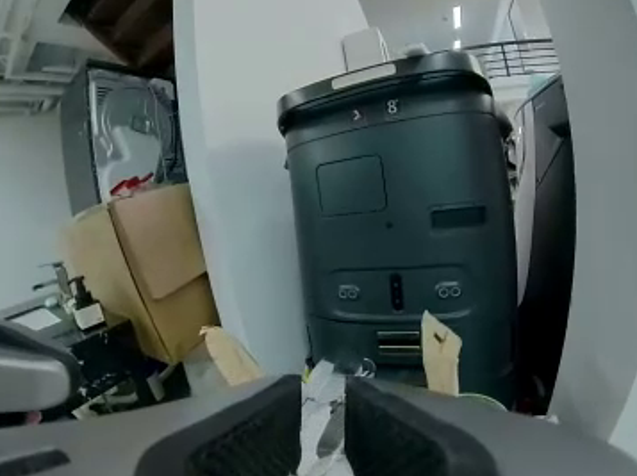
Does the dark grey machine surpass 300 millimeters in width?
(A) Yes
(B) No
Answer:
(A)
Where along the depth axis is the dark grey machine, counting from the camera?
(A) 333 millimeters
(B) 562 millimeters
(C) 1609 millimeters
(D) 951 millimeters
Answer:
(B)
